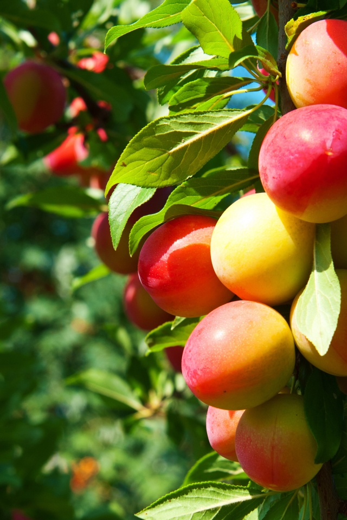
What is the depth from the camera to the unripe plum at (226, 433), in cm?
66.0
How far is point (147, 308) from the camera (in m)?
0.83
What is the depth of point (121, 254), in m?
0.83
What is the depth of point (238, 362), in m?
0.62
